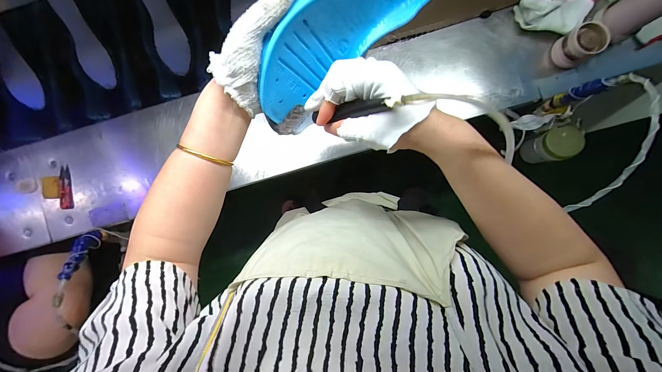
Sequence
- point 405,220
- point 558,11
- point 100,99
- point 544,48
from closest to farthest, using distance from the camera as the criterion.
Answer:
point 405,220 → point 558,11 → point 544,48 → point 100,99

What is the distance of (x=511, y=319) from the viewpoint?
0.207 meters

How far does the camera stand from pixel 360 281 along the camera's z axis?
0.732ft

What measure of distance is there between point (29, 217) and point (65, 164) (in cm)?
15.9

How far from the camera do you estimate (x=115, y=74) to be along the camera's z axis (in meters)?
0.702

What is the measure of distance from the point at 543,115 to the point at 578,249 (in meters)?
0.515

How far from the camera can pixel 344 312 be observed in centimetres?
21.0

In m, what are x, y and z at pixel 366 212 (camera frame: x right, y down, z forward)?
(0.041, 0.031, 0.330)

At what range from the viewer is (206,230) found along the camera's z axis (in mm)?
323

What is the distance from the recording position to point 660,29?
587 millimetres

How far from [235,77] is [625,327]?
0.369m

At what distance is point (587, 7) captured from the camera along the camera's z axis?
57.3cm

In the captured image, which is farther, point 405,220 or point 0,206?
point 0,206

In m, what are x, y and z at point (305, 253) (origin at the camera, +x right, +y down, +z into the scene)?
(-0.023, 0.060, 0.252)

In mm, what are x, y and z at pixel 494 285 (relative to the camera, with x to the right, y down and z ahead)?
(129, 79, 222)

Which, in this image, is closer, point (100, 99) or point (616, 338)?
point (616, 338)

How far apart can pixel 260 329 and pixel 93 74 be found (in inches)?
32.33

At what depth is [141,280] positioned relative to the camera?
257 mm

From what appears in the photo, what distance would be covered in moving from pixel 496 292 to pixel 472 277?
21 mm

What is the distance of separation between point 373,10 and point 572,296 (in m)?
0.310

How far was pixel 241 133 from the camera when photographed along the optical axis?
1.035 ft

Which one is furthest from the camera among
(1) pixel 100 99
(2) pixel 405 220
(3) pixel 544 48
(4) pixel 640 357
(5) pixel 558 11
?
(1) pixel 100 99

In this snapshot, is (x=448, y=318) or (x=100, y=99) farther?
(x=100, y=99)
